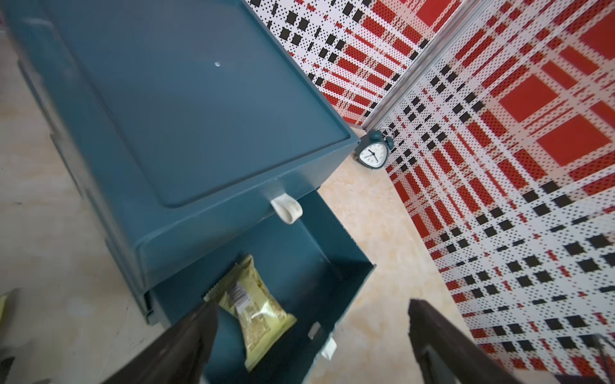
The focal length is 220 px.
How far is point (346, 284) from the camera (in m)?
0.26
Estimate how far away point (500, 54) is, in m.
0.51
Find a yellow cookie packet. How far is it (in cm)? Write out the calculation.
Location: (240, 292)
Opposite edges: (224, 276), (272, 345)
Apparent span = √((272 − 224)² + (345 − 276)²) = 84 px
Actual span ≈ 7.5 cm
Depth = focal length × actual span / apparent span = 220 × 7.5 / 84 = 19.6 cm
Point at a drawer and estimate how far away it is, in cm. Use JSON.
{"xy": [315, 268], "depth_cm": 28.2}
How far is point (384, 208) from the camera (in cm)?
57.5
